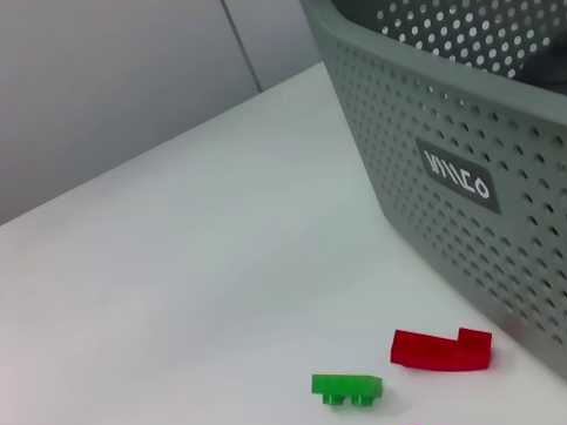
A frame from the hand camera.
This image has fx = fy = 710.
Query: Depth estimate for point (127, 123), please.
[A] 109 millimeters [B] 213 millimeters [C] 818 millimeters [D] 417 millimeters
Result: [C]
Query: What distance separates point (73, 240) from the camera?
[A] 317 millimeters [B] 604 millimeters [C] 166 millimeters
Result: [B]
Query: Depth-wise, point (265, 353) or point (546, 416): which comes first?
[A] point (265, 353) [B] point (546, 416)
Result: [B]
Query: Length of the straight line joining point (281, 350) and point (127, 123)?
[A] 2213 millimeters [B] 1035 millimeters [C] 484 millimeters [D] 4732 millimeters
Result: [C]
